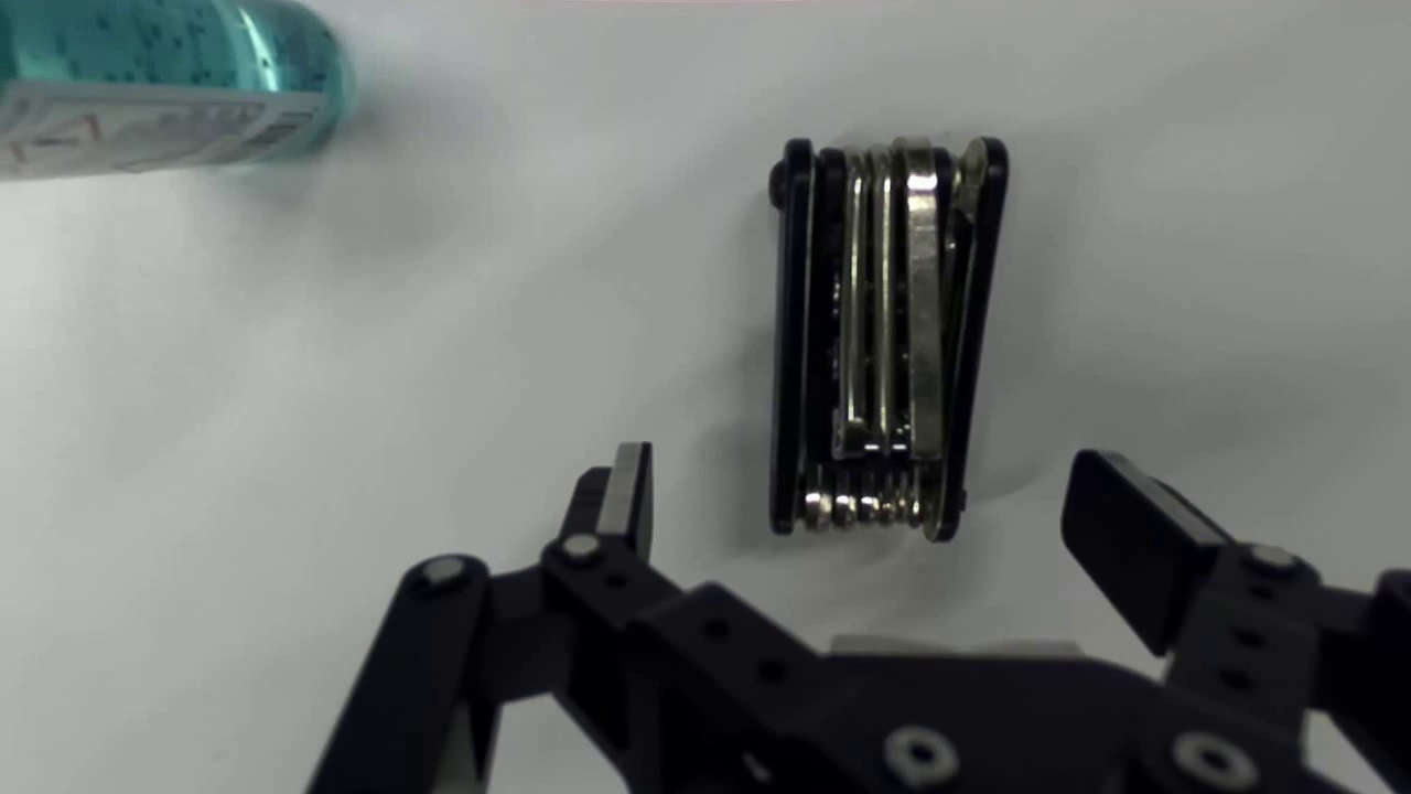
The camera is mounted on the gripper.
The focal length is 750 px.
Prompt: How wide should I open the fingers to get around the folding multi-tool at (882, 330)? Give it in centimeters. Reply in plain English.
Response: Measured across, the folding multi-tool at (882, 330) comes to 4.3 cm.

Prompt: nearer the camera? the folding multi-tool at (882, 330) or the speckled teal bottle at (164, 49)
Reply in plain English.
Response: Looking at the folding multi-tool at (882, 330) and the speckled teal bottle at (164, 49), what sits nearer the lens is the speckled teal bottle.

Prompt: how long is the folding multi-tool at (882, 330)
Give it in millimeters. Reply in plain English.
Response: Along its longest axis, the folding multi-tool at (882, 330) measures 84 mm.

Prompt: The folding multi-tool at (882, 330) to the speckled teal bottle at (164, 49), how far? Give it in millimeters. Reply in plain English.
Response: The direct distance between the folding multi-tool at (882, 330) and the speckled teal bottle at (164, 49) works out to 131 mm.

